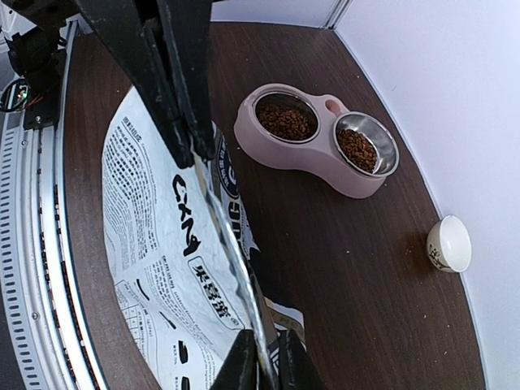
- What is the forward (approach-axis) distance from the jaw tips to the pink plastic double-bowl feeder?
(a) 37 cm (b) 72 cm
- a
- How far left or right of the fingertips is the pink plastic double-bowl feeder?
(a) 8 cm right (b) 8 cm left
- a
